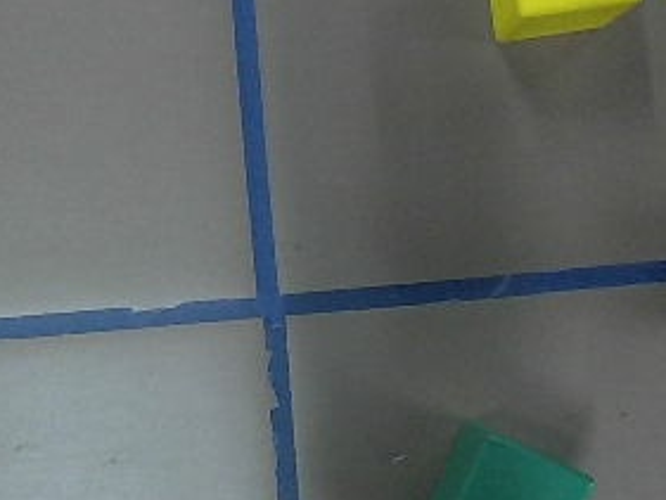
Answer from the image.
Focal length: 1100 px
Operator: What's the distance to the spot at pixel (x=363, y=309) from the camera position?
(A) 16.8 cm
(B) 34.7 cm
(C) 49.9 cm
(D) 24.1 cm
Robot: (C)
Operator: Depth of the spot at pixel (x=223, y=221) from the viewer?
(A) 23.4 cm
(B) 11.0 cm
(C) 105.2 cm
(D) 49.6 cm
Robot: (D)
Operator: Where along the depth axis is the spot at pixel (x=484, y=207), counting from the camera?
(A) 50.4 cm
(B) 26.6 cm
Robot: (A)
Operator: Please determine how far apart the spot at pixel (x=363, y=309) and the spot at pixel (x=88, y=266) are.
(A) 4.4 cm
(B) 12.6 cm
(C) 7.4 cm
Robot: (B)
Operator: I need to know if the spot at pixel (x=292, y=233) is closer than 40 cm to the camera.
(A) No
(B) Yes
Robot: (A)
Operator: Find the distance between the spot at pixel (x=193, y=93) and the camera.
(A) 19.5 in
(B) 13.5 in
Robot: (A)
